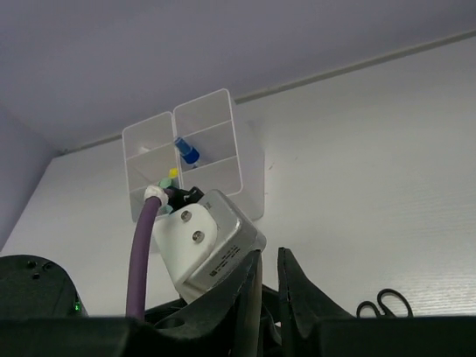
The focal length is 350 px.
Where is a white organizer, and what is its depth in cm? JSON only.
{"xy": [206, 122], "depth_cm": 54.5}
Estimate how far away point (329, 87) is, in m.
0.624
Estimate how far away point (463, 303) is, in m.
0.357
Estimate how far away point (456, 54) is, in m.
0.548
